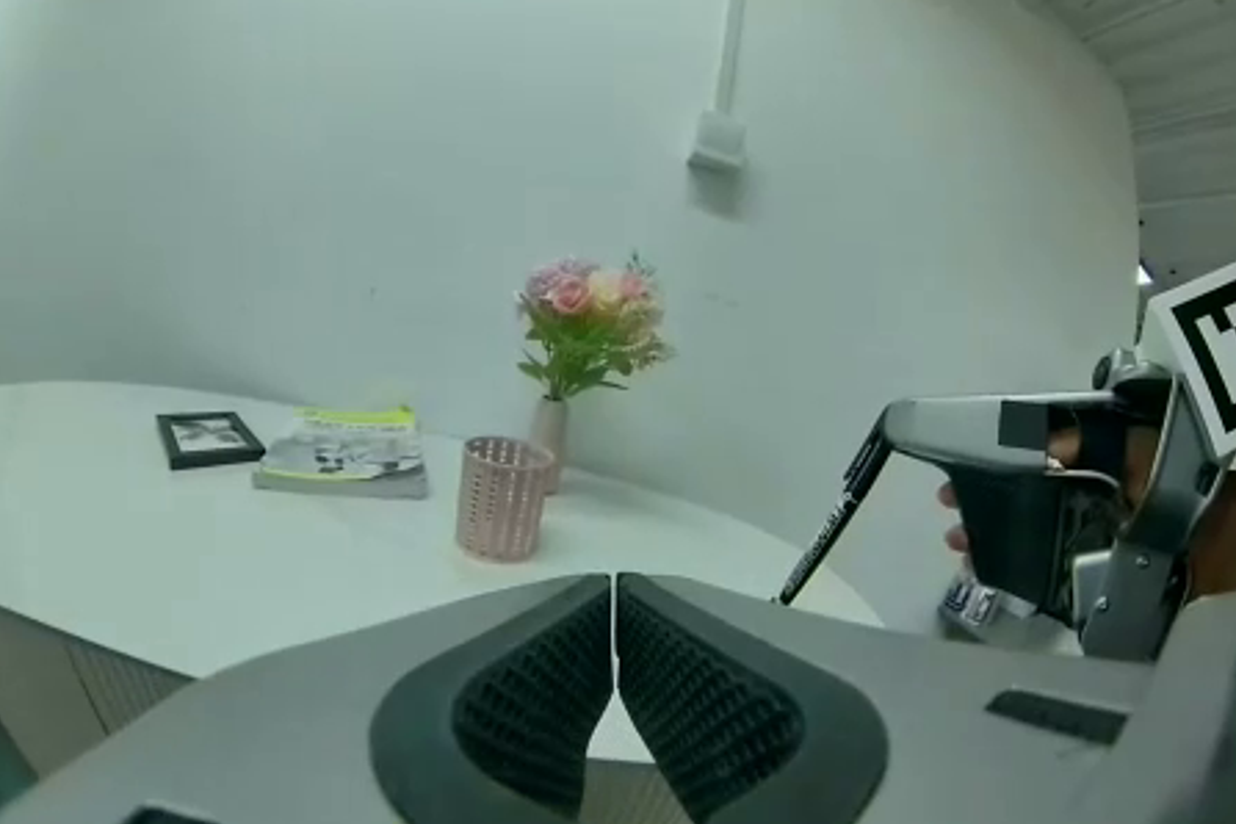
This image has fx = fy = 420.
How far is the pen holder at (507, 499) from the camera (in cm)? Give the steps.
True size ≈ 7.8 cm
Edges: (461, 494), (543, 504)
Size in pixels = √((543 - 461)² + (504 - 494)²) = 83 px
Distance from the camera = focal length · true size / size in pixels = 420 · 7.8 / 83 = 39.5 cm
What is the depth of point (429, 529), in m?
0.398
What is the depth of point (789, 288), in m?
0.736
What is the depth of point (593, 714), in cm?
9.2
